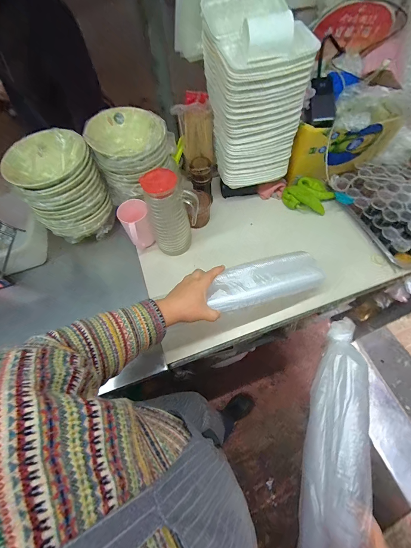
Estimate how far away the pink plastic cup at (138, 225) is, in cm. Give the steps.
Opposite edges: (125, 201), (152, 245)
True size: about 13.6 cm
Apparent size = sqrt((152 - 125)^2 + (245 - 201)^2) = 52 px
Focal length: about 250 px
Distance from the camera = focal length * true size / apparent size = 250 * 13.6 / 52 = 65.4 cm
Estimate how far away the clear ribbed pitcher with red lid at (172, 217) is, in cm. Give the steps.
Opposite edges: (159, 167), (181, 254)
True size: about 22.2 cm
Apparent size = sqrt((181 - 159)^2 + (254 - 167)^2) = 90 px
Distance from the camera = focal length * true size / apparent size = 250 * 22.2 / 90 = 61.7 cm
